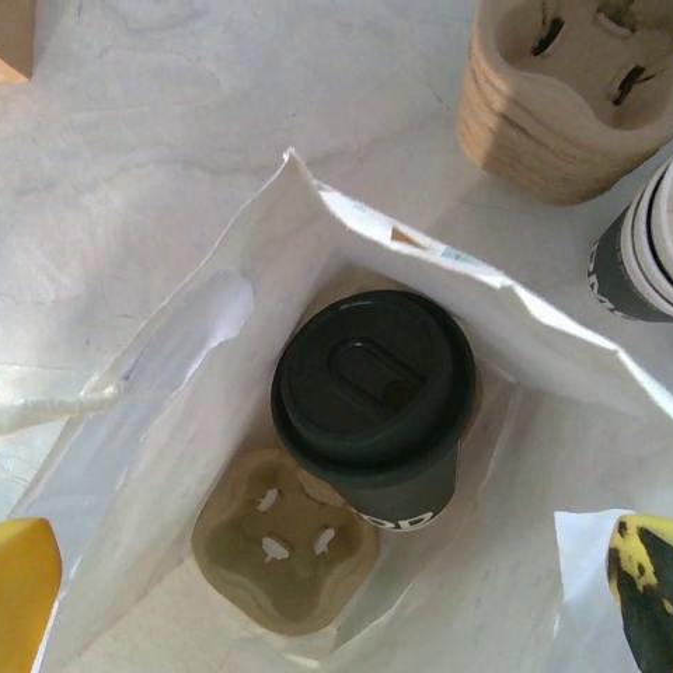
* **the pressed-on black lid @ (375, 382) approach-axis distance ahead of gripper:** 0.126 m
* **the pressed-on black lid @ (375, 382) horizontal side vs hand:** right
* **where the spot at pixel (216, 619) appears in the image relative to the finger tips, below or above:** below
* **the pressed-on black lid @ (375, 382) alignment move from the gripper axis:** 0.019 m right, then 0.043 m down
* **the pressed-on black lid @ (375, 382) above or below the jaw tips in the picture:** above
